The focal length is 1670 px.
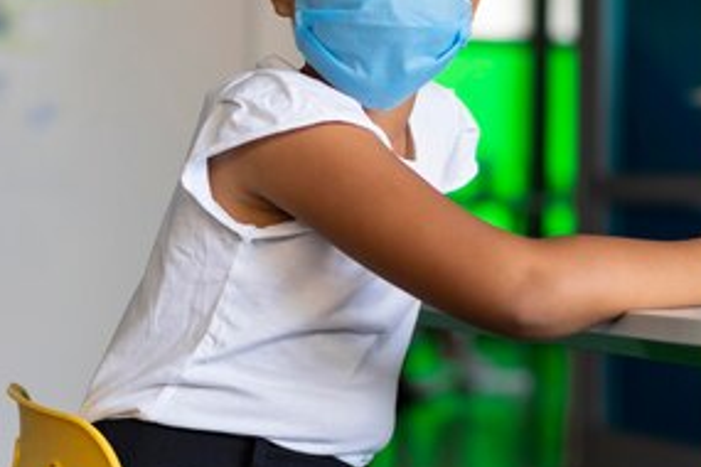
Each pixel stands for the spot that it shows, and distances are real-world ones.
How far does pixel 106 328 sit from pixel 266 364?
112 inches

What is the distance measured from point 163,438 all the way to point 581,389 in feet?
11.1

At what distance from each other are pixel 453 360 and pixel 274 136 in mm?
5321

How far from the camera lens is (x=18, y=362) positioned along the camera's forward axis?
3.98 m

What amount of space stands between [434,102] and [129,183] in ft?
8.52

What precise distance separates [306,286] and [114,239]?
2.82m

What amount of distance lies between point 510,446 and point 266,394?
3945 millimetres

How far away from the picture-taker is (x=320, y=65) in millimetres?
1391

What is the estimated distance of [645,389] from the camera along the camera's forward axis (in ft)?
14.5

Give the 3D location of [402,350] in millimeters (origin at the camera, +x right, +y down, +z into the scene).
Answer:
(44, 98, 1407)

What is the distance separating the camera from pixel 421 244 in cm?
121

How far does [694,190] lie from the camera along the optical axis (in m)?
4.11

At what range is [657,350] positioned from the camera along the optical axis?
4.19 feet

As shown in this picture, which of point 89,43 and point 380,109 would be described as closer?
point 380,109

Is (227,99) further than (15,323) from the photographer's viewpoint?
No

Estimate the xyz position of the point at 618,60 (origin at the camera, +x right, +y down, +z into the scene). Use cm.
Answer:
(72, -47, 447)

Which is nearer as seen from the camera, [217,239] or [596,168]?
[217,239]

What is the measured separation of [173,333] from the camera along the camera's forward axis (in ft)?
4.20

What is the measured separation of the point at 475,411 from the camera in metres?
6.03

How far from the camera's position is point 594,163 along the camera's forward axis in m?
4.51

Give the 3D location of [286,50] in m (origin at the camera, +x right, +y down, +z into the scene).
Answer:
(-0.16, -0.46, 4.17)
